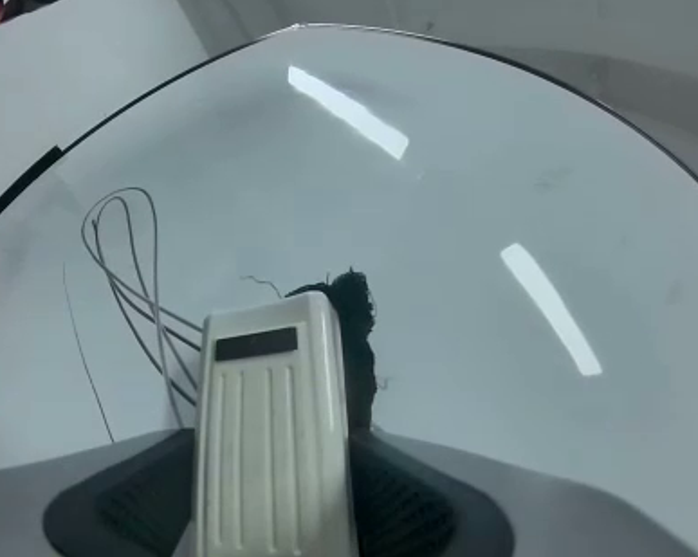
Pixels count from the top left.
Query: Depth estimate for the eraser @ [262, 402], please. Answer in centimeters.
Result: 8.3 centimeters
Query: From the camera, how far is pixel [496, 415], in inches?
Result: 4.3 inches
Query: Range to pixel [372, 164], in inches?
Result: 7.7 inches
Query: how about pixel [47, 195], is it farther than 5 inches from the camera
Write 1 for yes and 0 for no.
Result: 1
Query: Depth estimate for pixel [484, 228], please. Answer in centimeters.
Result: 16.5 centimeters
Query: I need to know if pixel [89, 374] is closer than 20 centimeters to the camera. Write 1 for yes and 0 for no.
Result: 1
